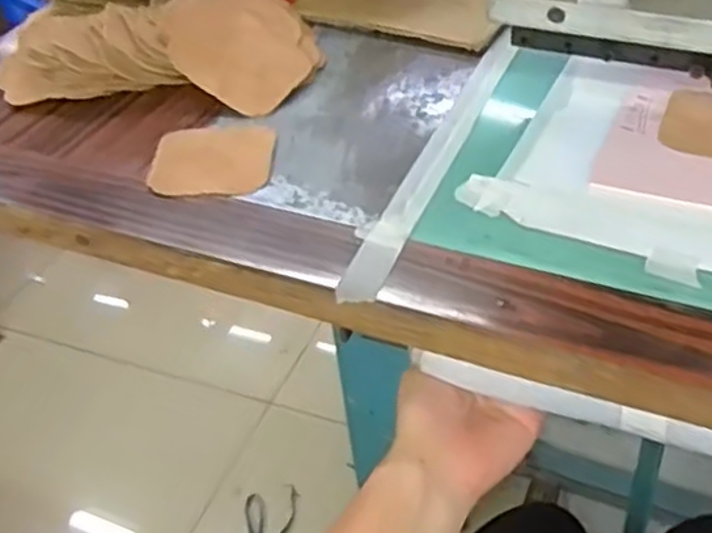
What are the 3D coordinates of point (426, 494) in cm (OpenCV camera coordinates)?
(3.8, 12.2, 44.6)

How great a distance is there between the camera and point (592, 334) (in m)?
0.424

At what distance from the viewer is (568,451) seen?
1251 mm

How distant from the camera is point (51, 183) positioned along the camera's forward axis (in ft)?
1.851

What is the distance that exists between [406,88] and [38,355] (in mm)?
1023

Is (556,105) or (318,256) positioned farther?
(556,105)

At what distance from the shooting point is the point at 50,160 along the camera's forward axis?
0.590 m

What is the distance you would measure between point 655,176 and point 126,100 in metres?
0.395

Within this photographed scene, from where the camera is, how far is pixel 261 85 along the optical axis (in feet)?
2.048

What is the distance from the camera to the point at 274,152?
0.574 metres

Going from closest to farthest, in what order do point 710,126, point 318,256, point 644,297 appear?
point 644,297, point 318,256, point 710,126

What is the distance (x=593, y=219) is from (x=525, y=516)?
0.315m

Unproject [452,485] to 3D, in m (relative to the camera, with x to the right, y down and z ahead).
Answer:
(0.053, 0.120, 0.453)

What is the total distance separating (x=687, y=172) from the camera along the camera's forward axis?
519 millimetres

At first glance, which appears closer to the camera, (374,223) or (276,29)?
(374,223)

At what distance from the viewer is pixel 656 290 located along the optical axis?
44.5 cm

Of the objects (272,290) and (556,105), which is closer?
(272,290)

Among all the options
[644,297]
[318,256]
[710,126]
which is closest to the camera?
[644,297]

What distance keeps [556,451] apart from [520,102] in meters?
0.799

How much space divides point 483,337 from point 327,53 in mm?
322

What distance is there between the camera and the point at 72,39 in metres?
0.638

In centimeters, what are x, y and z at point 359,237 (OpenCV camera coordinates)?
(0.2, -1.7, 49.8)

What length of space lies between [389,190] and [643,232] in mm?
161
